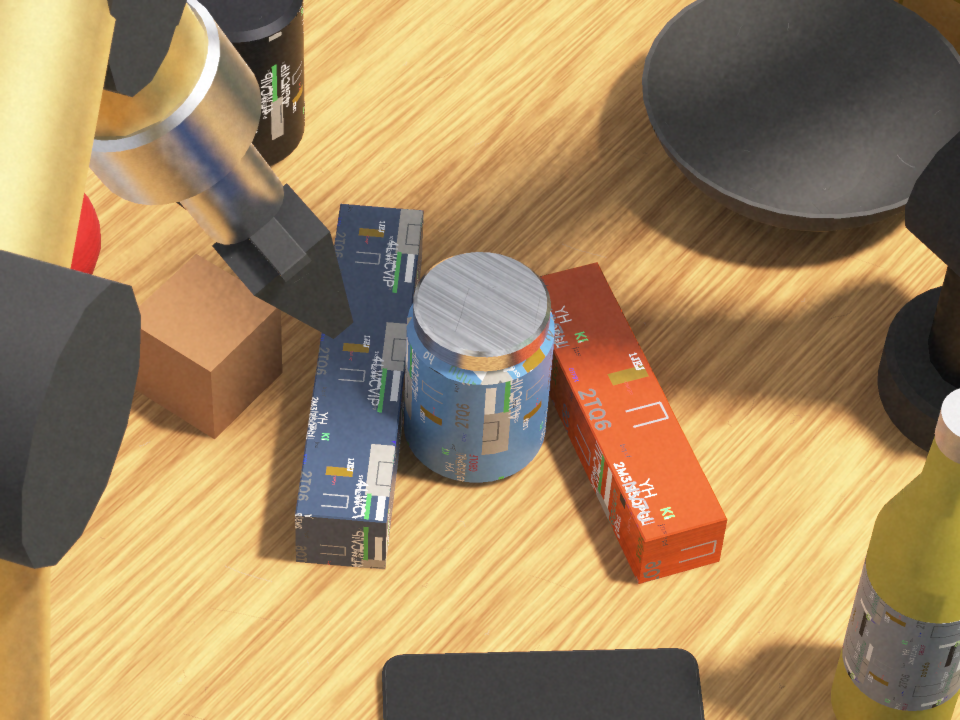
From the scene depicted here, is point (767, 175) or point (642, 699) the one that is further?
point (767, 175)

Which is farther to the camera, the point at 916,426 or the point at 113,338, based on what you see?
the point at 916,426

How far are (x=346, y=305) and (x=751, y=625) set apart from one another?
0.38 metres

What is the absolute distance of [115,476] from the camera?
1412 mm

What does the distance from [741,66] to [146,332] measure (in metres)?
0.41

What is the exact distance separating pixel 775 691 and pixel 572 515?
143mm

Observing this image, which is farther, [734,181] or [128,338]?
[734,181]

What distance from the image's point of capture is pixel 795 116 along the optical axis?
159.0 centimetres

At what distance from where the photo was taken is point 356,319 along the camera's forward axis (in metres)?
1.43

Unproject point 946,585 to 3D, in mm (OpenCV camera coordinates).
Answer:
(208, 100, 1216)

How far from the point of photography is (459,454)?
54.91 inches

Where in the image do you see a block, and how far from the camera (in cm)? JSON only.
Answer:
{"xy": [207, 346], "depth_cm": 139.6}

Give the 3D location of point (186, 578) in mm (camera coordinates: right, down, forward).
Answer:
(-148, 110, 1374)

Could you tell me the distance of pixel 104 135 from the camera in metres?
0.96

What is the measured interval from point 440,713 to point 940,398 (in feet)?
1.04

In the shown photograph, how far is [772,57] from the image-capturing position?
5.254 feet

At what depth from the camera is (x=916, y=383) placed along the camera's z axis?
142.8 centimetres

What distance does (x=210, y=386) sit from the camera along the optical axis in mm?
1396

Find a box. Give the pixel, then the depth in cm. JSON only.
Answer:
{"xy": [360, 394], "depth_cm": 139.9}
